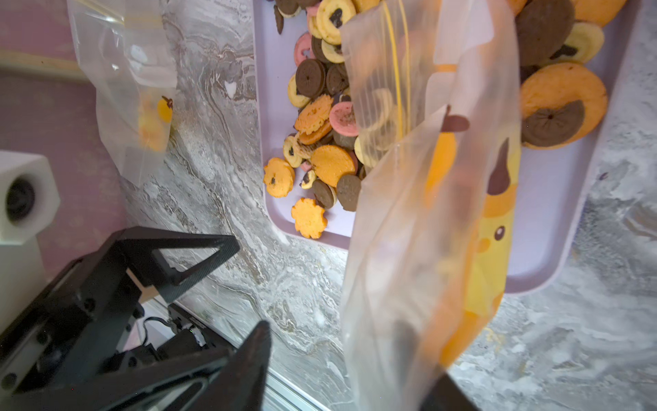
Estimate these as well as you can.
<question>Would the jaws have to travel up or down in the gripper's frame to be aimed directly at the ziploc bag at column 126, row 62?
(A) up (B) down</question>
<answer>A</answer>
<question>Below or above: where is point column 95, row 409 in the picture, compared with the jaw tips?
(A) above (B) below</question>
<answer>B</answer>
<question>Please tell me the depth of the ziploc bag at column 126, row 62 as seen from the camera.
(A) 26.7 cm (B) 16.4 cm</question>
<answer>A</answer>
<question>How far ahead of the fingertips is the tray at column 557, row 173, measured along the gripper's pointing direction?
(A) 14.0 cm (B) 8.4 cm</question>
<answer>B</answer>
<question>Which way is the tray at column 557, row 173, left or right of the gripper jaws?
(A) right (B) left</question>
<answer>A</answer>
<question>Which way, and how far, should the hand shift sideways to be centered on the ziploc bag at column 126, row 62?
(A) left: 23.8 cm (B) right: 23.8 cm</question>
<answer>A</answer>
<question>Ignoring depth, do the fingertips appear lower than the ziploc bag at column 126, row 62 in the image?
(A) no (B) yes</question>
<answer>B</answer>
